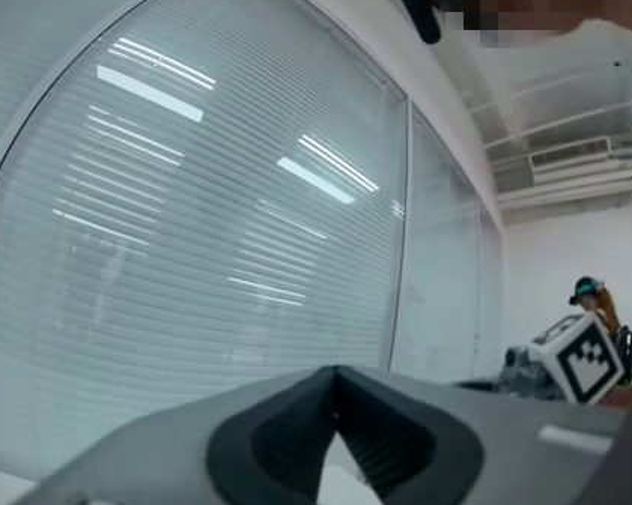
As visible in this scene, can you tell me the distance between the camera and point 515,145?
2.66 metres

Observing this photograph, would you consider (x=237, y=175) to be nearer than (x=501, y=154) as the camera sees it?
Yes

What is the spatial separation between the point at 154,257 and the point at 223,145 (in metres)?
0.36

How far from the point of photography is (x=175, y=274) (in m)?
0.49

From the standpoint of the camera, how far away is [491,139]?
282.7cm

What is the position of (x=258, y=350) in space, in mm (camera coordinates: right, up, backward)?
(-164, -278, -600)

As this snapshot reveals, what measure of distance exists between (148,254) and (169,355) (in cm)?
24.4

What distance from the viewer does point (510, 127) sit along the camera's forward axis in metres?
2.45

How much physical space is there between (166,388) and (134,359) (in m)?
0.10

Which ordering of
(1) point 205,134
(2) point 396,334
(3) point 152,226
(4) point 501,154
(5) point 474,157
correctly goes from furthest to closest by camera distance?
(4) point 501,154 > (5) point 474,157 > (2) point 396,334 > (1) point 205,134 > (3) point 152,226

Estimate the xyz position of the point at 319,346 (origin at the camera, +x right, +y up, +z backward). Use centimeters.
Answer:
(1.2, -31.6, -72.6)

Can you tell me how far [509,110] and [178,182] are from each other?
3.85 metres

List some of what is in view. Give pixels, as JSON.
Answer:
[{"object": "person", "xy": [584, 296]}]

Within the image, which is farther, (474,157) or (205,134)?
(474,157)

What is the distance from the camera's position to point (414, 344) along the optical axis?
1.07 metres

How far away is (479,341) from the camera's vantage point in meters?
1.76

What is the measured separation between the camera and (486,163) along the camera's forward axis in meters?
2.87

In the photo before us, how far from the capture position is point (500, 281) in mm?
2460
